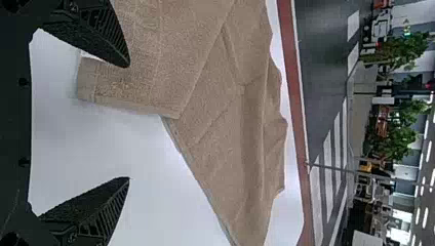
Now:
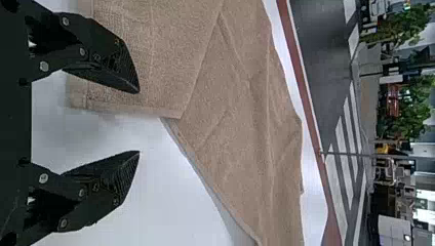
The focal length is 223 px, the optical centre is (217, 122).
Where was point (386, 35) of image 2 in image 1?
[383, 57]
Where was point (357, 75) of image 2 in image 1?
[351, 92]
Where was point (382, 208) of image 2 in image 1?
[358, 224]
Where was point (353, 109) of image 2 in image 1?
[343, 125]
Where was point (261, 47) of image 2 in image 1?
[259, 58]
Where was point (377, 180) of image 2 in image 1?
[357, 196]
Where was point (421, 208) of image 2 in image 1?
[395, 227]
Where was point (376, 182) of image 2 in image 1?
[355, 198]
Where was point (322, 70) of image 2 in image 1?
[318, 83]
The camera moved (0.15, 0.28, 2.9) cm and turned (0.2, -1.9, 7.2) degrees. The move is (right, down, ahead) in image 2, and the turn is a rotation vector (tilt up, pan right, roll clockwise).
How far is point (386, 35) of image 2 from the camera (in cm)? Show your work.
Same point in image 1: (383, 57)
Lens distortion: small
Corrected for the turn = (383, 57) rotated by (-0.2, 1.9, -7.2) degrees = (385, 35)
Parallax in x = 385 - 386 = -1 px, too small to triangulate
Depth by eye: about 683.4 cm
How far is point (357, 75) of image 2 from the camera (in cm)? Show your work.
Same point in image 1: (351, 92)
Lens distortion: small
Corrected for the turn = (351, 92) rotated by (-0.2, 1.9, -7.2) degrees = (356, 75)
Parallax in x = 356 - 357 = -1 px, too small to triangulate
Depth by eye: about 604.1 cm
